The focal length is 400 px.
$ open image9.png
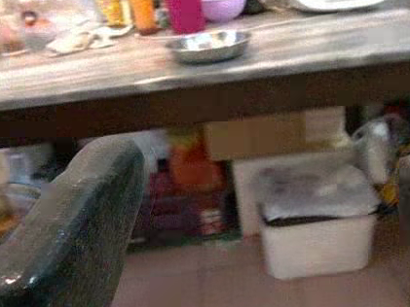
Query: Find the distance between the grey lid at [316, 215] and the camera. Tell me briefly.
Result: The camera is 101.0 centimetres from the grey lid at [316, 215].
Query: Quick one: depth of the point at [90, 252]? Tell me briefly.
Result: It's roughly 7.2 centimetres from the lens.
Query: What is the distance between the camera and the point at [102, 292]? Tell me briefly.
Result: I'd say 7.9 centimetres.
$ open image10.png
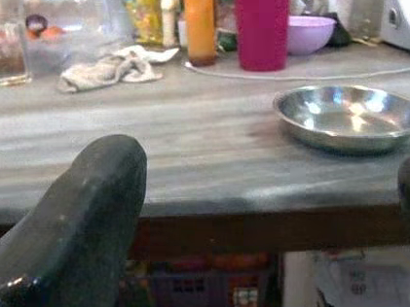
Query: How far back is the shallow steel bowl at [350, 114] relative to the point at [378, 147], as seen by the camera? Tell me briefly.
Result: Roughly 8.8 centimetres.
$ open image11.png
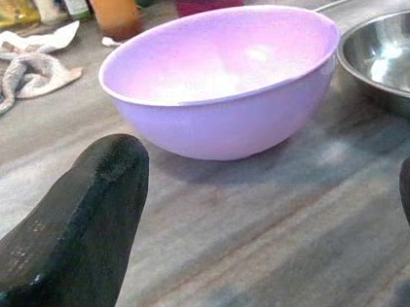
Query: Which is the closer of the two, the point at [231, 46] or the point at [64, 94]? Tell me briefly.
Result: It looks like the point at [231, 46] is nearer.
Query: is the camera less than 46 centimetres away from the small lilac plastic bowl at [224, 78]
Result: yes
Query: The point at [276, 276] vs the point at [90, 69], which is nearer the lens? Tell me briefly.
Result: The point at [276, 276] is closest.
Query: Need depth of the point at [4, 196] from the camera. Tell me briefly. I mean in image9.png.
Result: 120.1 centimetres or so.
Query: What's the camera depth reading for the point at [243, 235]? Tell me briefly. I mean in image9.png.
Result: Roughly 134.5 centimetres.
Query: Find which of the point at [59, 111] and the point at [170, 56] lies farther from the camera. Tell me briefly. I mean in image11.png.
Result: Probably the point at [59, 111].
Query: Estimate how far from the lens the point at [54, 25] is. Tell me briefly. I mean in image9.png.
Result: It's 107.7 centimetres away.
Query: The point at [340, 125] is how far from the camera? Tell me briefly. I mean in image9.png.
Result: Maybe 114.7 centimetres.
